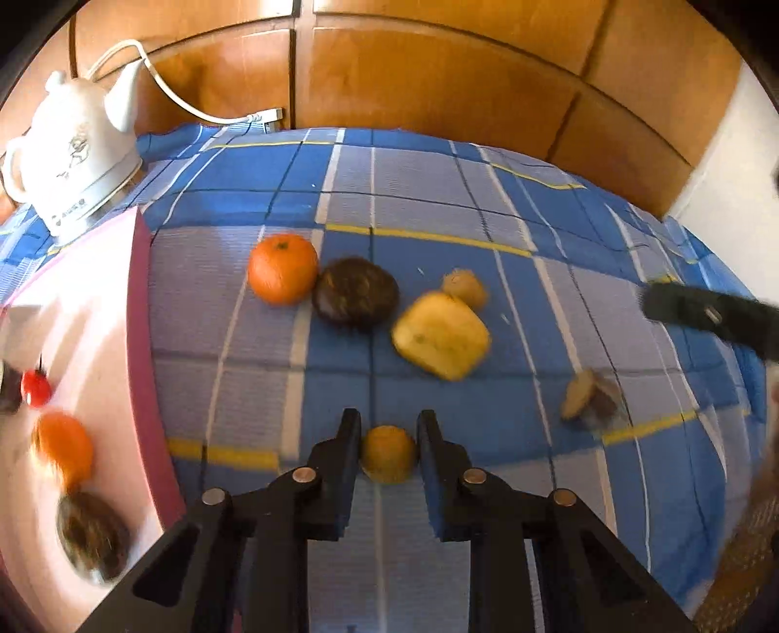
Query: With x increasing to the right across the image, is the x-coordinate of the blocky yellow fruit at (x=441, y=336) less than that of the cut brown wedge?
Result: yes
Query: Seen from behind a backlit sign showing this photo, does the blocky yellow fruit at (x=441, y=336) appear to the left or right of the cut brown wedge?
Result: right
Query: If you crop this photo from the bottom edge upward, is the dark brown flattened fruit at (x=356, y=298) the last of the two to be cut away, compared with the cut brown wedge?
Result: yes
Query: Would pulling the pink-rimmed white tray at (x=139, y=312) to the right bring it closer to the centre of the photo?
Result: yes
